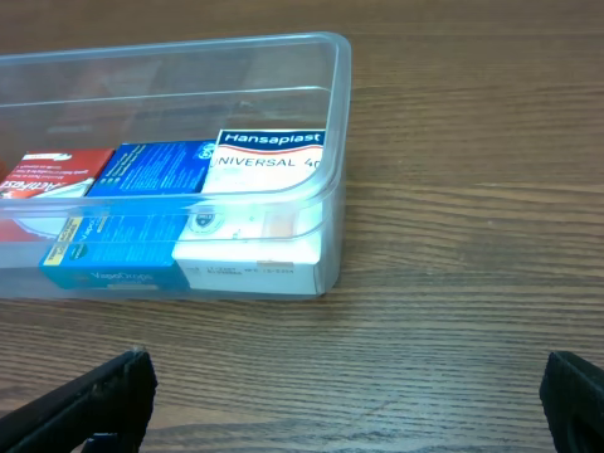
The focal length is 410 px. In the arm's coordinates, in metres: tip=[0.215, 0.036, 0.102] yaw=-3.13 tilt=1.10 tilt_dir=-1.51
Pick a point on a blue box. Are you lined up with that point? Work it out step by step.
Blue box: at (110, 253)
Going straight down, the gripper lands: below the picture
Gap right in the picture ≈ -0.139 m
Gap up in the picture ≈ 0.096 m
Picture right, in the arm's axes = (cos(yaw), sin(yaw)) = (cos(-3.13), sin(-3.13)) = (-1.000, -0.012)
Picture up, in the arm's axes = (-sin(yaw), cos(yaw)) = (0.012, -1.000)
Move = gap right · picture right + gap up · picture up = -0.139 · (-1.000, -0.012) + 0.096 · (0.012, -1.000) = (0.140, -0.094) m
Target = tip + move = (0.215, 0.036) + (0.140, -0.094) = (0.355, -0.058) m
Length of the move = √(0.140² + (-0.094)²) = 0.169 m
Lined up (within 0.02 m)? 0.169 ≥ 0.02, so no
